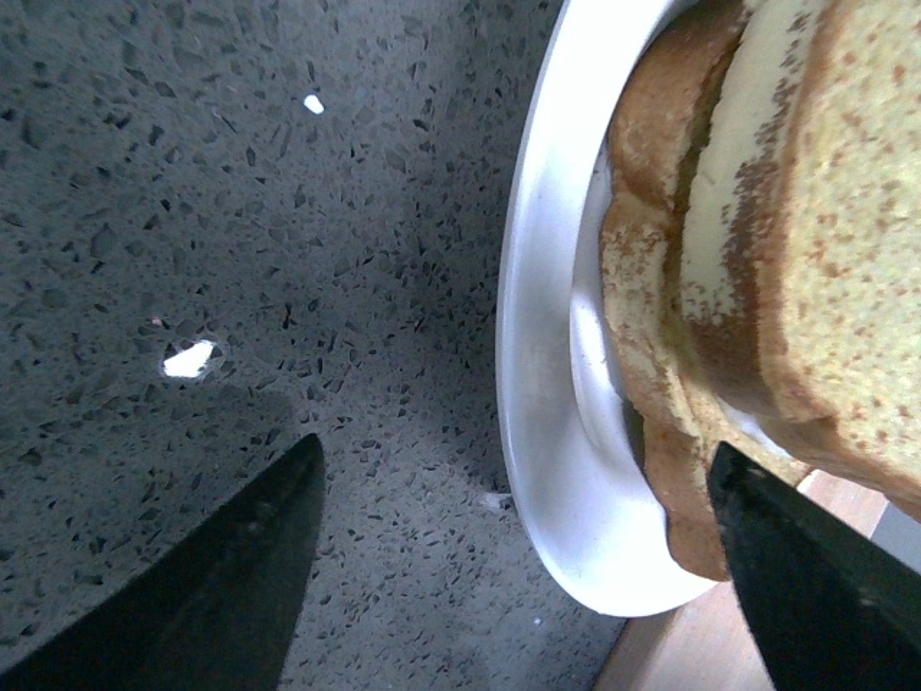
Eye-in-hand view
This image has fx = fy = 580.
What planar move lines the claw up with the plate seen at (590,511), no forward motion (centimeters)?
2.0 right, 2.5 down
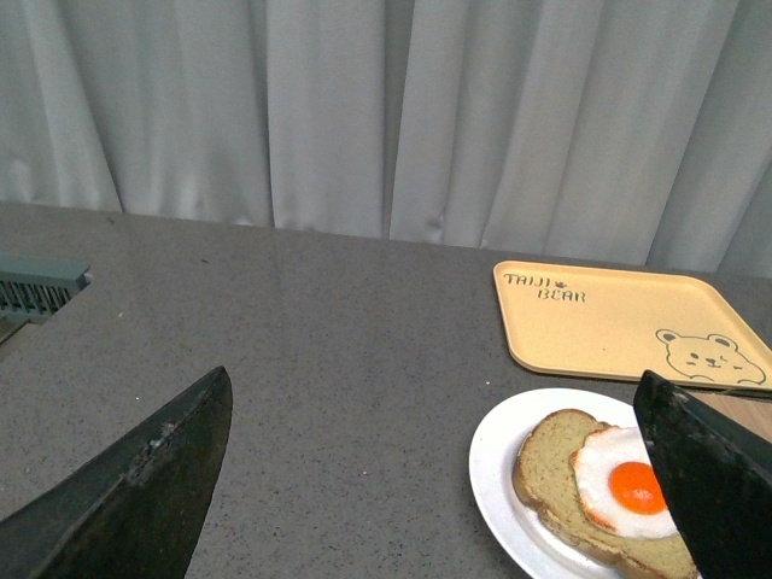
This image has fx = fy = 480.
What planar move lines the claw up with the plate seen at (545,557), no forward motion (centimeters)?
10.2 right, 25.0 down
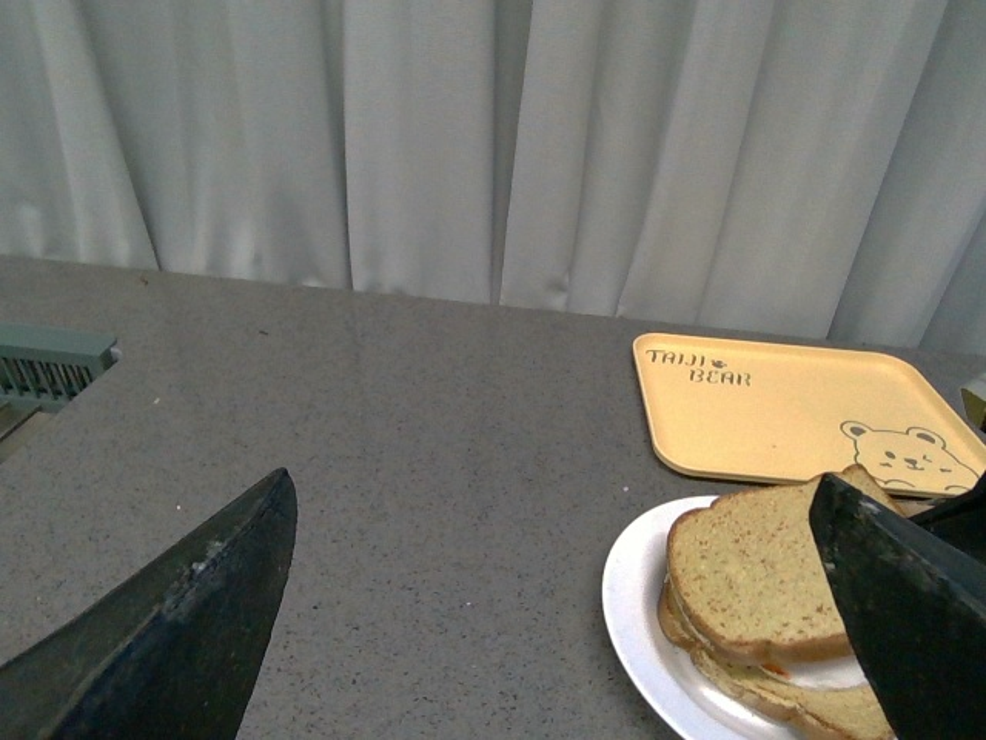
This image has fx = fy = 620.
What planar move lines the claw up with the plate seen at (700,713), no forward motion (centimeters)?
10.2 right, 24.6 down
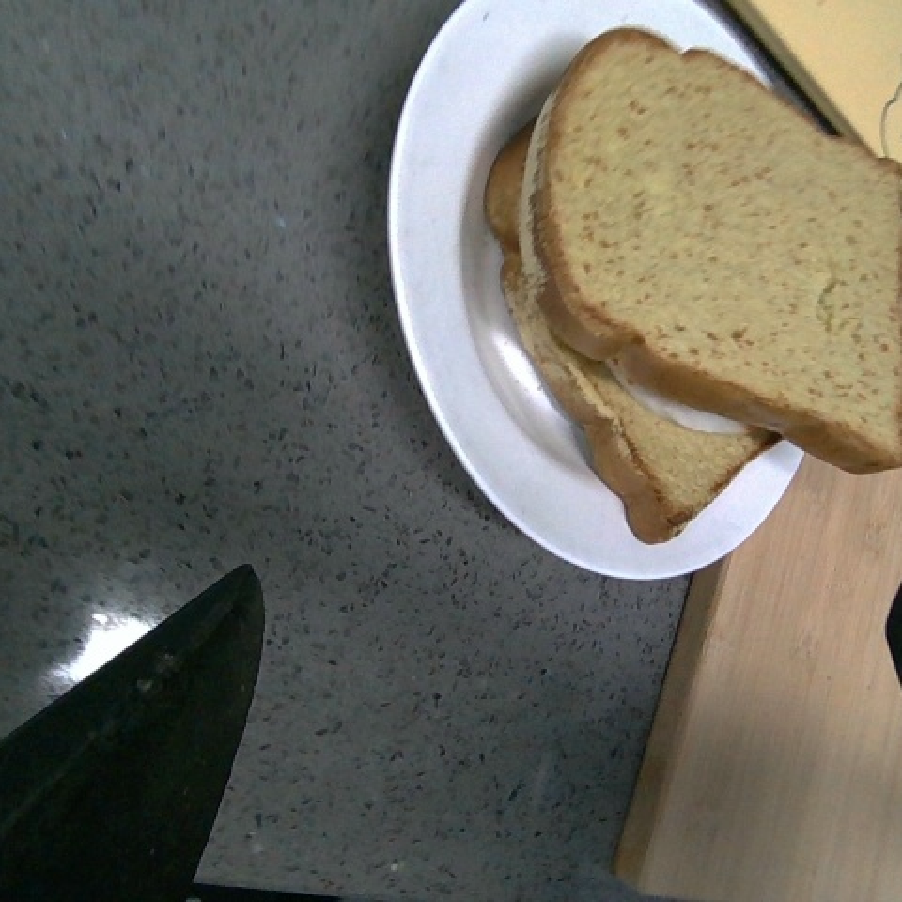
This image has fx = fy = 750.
What planar move lines the claw up with the plate seen at (489,70), no forward motion (centimeters)?
1.2 left, 6.0 up
